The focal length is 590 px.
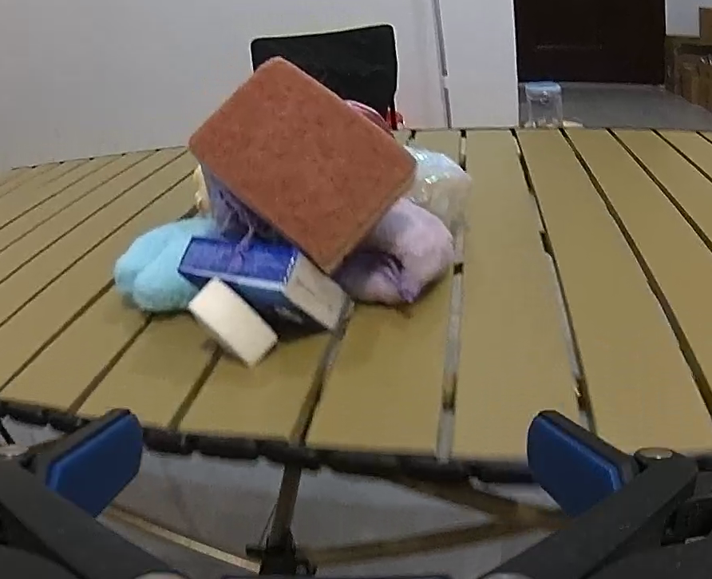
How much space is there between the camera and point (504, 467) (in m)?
0.217

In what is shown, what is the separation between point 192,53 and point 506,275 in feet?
6.090

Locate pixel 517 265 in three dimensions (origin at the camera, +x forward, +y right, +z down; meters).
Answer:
(0.367, 0.102, -0.015)

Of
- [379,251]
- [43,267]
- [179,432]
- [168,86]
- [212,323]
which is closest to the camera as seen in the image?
[179,432]

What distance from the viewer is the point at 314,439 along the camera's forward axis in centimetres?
24.3

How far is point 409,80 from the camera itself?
1.830 m

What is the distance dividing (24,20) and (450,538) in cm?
241.7

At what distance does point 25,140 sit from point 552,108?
2.074m

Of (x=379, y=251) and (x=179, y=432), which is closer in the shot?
(x=179, y=432)

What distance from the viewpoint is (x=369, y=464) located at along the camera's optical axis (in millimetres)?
229

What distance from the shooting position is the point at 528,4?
143.97 inches

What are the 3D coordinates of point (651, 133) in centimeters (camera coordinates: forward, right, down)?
(63.6, 35.8, -18.5)

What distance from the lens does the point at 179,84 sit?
6.408 ft

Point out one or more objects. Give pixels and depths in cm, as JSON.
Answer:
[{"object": "white foam block", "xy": [234, 320], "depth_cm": 28.6}, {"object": "brown scouring sponge", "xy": [304, 172], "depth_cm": 28.6}, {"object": "slatted tan folding table", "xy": [655, 275], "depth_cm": 33.6}, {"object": "blue box", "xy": [260, 275], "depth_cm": 28.3}]

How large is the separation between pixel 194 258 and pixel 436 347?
134 mm

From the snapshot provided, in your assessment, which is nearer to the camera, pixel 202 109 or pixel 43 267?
pixel 43 267

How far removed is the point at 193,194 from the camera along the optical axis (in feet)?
1.920

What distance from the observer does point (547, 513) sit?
30.6 cm
